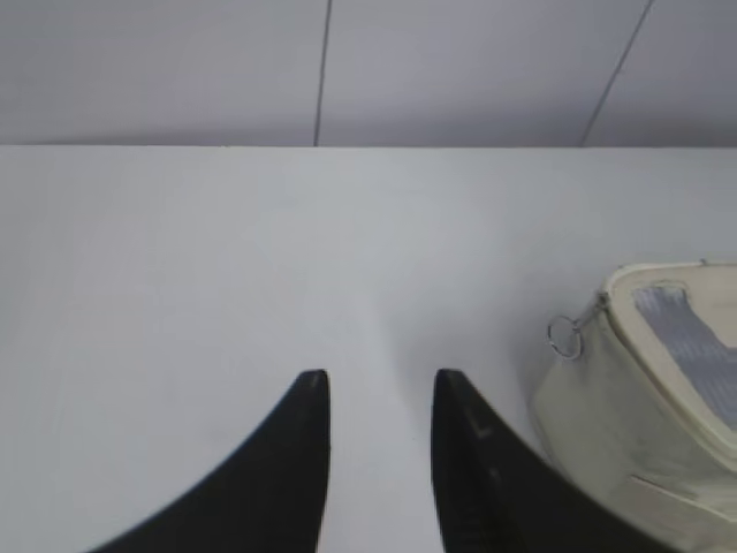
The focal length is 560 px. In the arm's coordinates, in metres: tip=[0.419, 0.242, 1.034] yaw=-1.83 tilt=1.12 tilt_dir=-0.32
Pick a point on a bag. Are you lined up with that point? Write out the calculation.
Bag: at (646, 415)
Going straight down, the gripper lands: below the image
Offset right in the image ~ 0.171 m
Offset up in the image ~ 0.096 m
Image right, in the arm's axes = (cos(yaw), sin(yaw)) = (cos(-1.83), sin(-1.83)) = (-0.256, -0.967)
Image up, in the arm's axes = (-sin(yaw), cos(yaw)) = (0.967, -0.256)
Move = offset right * image right + offset up * image up = 0.171 * (-0.256, -0.967) + 0.096 * (0.967, -0.256) = (0.049, -0.190) m
Target = tip + move = (0.419, 0.242) + (0.049, -0.190) = (0.468, 0.052) m
Length of the move = sqrt(0.049**2 + (-0.190)**2) = 0.196 m
Lined up (within 0.02 m)? 0.196 >= 0.02, so no
